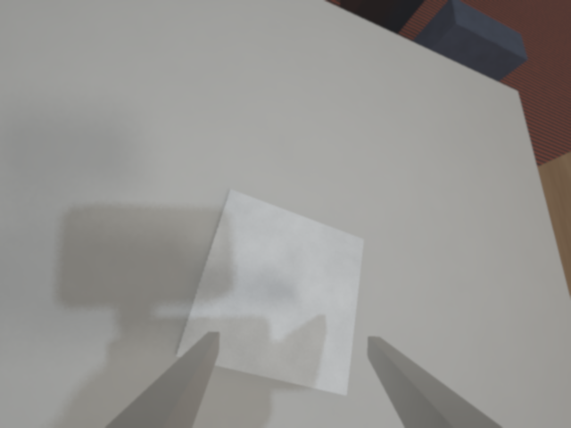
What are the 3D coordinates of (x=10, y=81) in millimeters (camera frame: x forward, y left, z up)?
(204, 166, 80)

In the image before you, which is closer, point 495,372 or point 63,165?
point 63,165

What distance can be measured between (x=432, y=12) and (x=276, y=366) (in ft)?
8.17

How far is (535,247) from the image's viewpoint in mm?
340

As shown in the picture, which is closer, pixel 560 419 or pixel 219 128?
pixel 219 128

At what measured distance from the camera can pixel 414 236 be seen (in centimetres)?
28.3

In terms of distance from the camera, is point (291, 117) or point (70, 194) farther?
point (291, 117)

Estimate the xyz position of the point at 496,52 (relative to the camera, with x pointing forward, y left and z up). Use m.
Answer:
(1.382, -0.860, 0.660)

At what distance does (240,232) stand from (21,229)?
4.66 inches

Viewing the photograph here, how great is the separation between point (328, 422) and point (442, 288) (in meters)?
0.14

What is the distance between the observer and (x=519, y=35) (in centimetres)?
145.1

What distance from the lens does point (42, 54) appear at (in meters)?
0.22

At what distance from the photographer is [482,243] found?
0.31 m

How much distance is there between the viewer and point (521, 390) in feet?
0.88

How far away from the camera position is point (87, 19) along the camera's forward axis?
0.24 metres

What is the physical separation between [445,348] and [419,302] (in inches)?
1.48

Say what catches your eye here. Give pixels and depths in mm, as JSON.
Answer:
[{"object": "tile", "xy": [278, 295], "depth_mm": 217}]

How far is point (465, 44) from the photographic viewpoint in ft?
4.46
